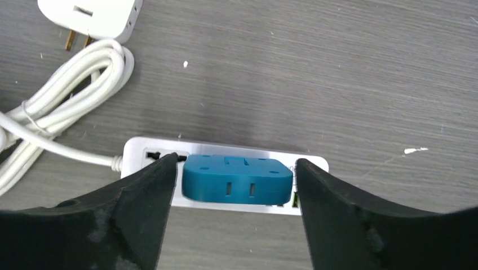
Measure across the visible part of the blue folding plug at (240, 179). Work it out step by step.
True size ≈ 5.7 cm
Edge pixels: (182, 177), (292, 182)
Apparent size = √((292 - 182)² + (182 - 177)²) = 110 px
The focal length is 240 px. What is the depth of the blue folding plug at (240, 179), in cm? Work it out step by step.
Depth = focal length × true size / apparent size = 240 × 5.7 / 110 = 12.4 cm
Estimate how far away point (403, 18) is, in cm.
23.4
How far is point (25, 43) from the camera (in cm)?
19.4
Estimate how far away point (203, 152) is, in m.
0.183
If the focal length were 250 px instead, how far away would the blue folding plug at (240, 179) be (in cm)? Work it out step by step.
Depth = focal length × true size / apparent size = 250 × 5.7 / 110 = 13.0 cm
